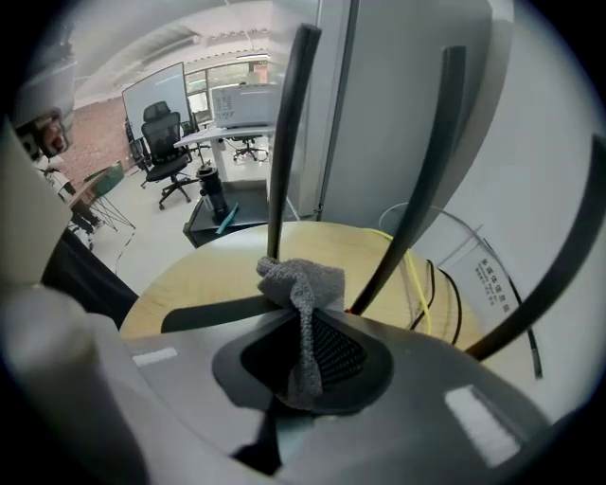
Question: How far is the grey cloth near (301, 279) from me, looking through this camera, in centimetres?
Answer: 11 centimetres, roughly.

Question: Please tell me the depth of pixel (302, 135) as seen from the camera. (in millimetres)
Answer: It's roughly 194 millimetres from the lens.

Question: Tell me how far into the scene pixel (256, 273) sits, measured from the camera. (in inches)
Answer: Its depth is about 7 inches.

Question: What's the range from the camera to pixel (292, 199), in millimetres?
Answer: That's 332 millimetres.

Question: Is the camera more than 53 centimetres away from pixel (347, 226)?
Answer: no

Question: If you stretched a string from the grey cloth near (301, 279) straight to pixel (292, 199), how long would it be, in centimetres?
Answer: Approximately 26 centimetres.

